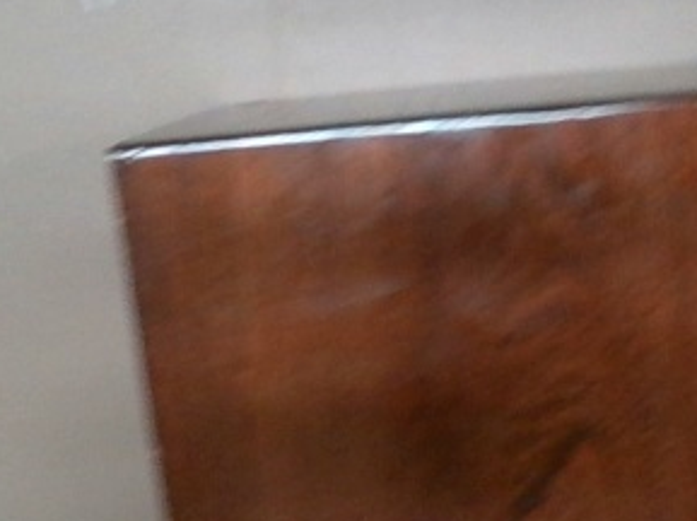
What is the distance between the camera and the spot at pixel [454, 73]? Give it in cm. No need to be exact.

51cm from the camera.

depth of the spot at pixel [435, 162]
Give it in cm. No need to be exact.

Roughly 32cm.

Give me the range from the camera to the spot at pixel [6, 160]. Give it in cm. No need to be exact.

Somewhere near 54cm.

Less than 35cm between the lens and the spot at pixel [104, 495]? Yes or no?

no

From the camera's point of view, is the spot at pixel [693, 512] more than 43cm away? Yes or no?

no

